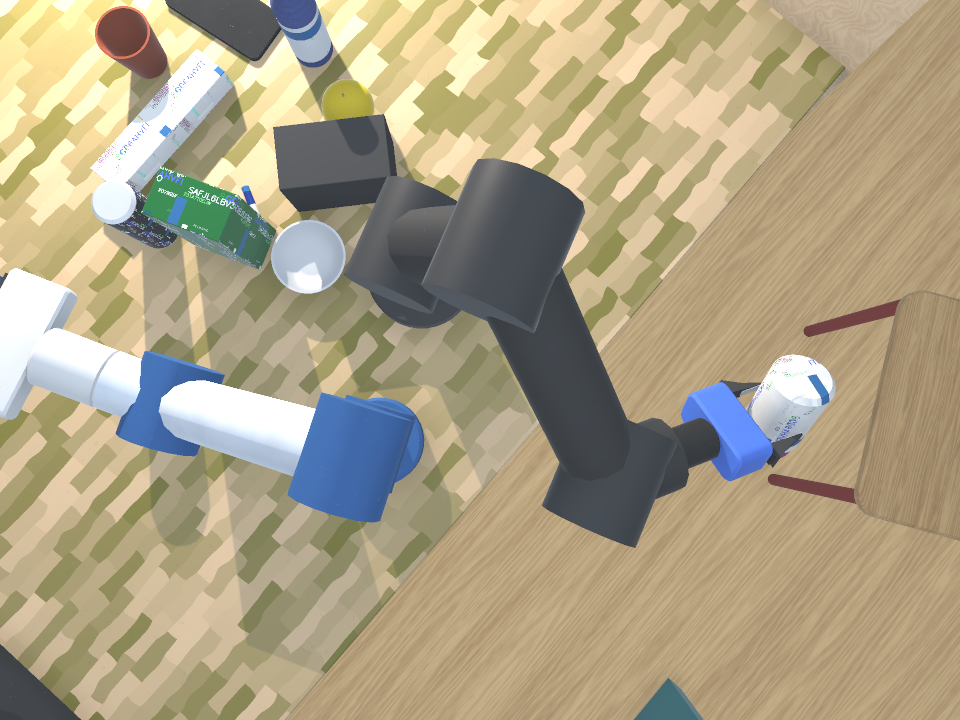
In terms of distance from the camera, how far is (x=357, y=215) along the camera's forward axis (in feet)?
3.32

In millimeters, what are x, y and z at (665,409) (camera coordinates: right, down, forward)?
(460, 123, 1856)

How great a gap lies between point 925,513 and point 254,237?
126.6cm

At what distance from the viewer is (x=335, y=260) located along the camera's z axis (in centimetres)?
100.0

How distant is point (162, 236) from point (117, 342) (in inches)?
6.18

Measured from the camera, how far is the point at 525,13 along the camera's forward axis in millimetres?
1034

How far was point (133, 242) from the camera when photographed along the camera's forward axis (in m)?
1.01

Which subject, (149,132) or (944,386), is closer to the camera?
(149,132)

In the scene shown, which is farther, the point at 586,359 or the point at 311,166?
the point at 311,166

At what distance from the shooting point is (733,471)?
79.7 centimetres

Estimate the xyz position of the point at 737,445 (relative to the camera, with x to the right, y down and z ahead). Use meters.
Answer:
(0.271, 0.090, 0.789)

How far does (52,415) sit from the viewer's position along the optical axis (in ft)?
3.25

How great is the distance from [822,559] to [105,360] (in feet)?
5.51

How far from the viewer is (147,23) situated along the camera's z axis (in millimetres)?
953

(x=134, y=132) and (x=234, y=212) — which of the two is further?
(x=134, y=132)

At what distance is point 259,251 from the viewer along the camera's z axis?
0.98 meters

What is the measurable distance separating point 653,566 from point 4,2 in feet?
5.48
